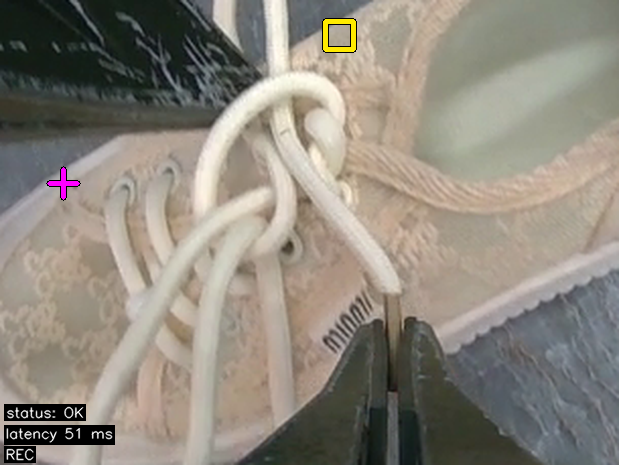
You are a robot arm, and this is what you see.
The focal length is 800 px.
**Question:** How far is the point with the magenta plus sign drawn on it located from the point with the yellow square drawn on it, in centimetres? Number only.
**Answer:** 9.7

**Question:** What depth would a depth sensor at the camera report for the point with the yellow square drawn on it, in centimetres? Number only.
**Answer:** 16.7

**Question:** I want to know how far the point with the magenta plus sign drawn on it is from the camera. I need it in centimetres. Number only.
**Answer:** 22.5

